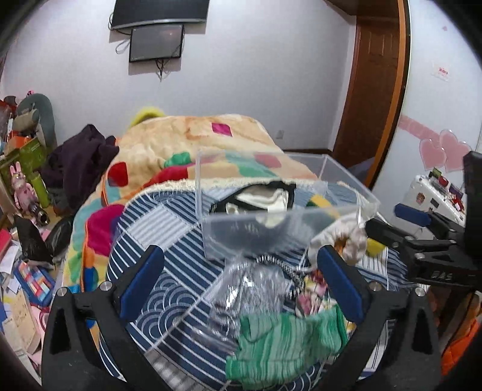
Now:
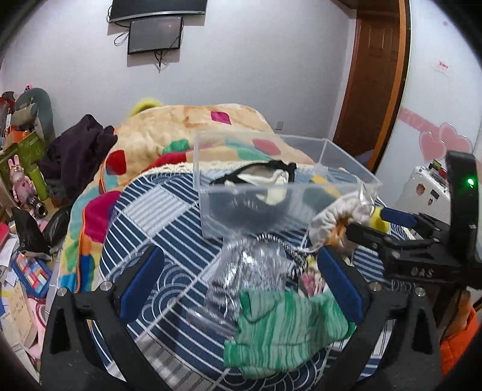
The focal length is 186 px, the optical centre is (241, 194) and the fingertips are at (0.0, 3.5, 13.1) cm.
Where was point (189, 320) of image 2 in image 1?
[194, 337]
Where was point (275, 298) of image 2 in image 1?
[272, 321]
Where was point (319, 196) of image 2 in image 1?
[318, 217]
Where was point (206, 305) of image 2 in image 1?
[209, 323]
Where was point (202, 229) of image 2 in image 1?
[204, 251]
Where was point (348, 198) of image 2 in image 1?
[346, 221]
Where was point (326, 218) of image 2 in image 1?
[324, 239]
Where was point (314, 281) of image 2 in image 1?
[310, 301]
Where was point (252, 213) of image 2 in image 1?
[253, 236]
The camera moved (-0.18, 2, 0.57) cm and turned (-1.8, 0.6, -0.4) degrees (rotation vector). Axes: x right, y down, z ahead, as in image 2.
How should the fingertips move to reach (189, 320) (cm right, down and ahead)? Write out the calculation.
Match in image 1: (194, 337)
Lens distortion: too large to triangulate
Depth by eye: about 12.5 cm
Right of the camera: about -4.3 cm
Down from the camera: about 10.6 cm
Offset = (right, down, depth) - fingertips = (-4.3, 10.6, 12.5) - (0.0, 3.5, 13.1) = (-4.3, 7.1, -0.6) cm
Between the fingers? no
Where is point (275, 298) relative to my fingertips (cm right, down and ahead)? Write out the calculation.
Match in image 1: (272, 321)
Lens distortion: too large to triangulate
Depth by eye: about 10.7 cm
Right of the camera: about 2.2 cm
Down from the camera: about 6.8 cm
Offset = (right, down, depth) - fingertips = (2.2, 6.8, 10.7) - (0.0, 3.5, 13.1) = (2.2, 3.3, -2.4) cm
Between the fingers? no
